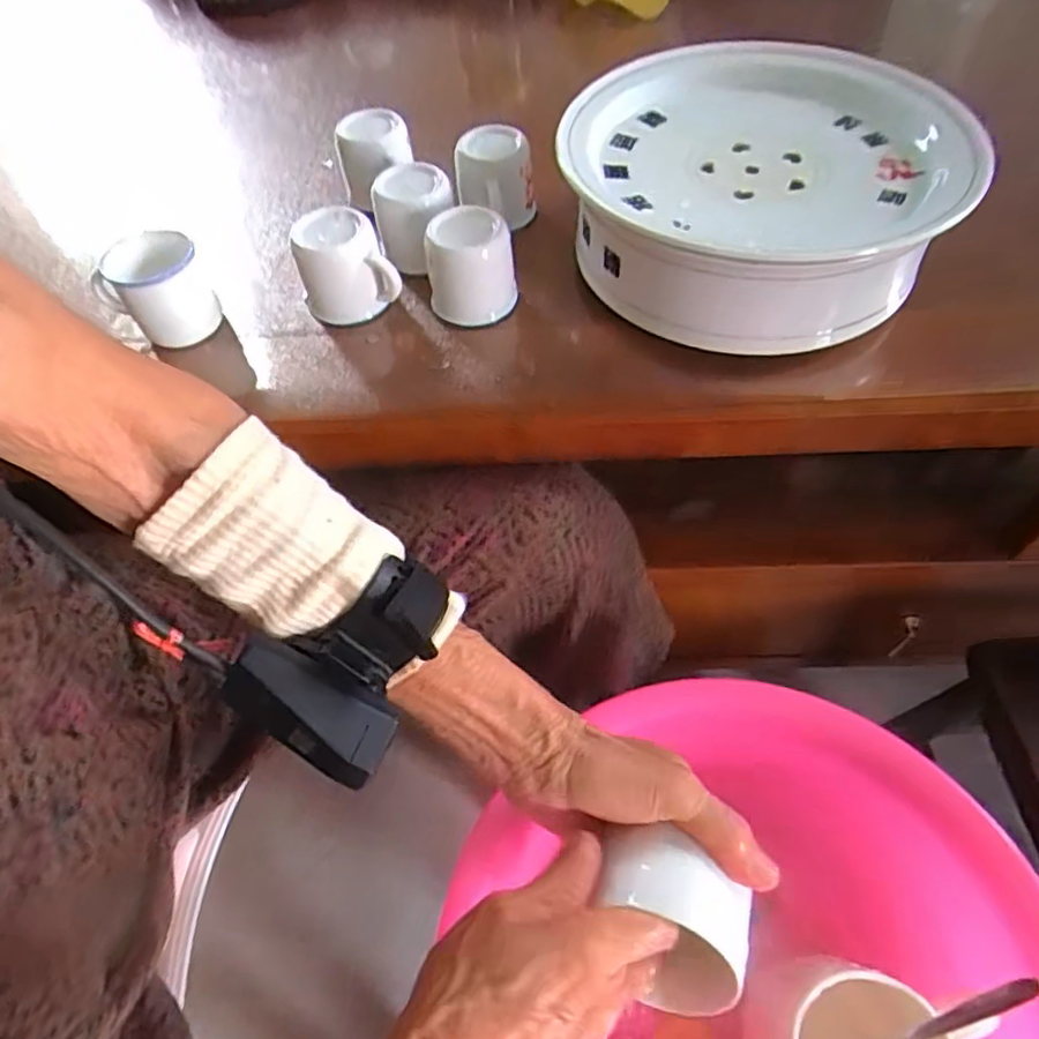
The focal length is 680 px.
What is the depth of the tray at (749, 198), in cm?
42.2
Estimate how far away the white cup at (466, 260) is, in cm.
42.0
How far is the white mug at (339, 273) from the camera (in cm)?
42.9
